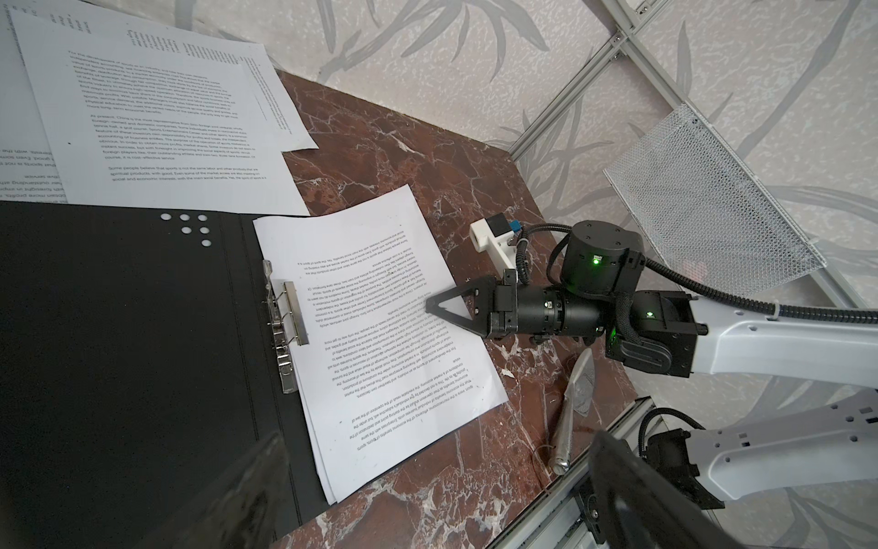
Along the camera axes (x right, y down, z forward), how far is the black folder from the camera in each direction? Give signed values in cm. (-23.3, 8.8, 24.2)
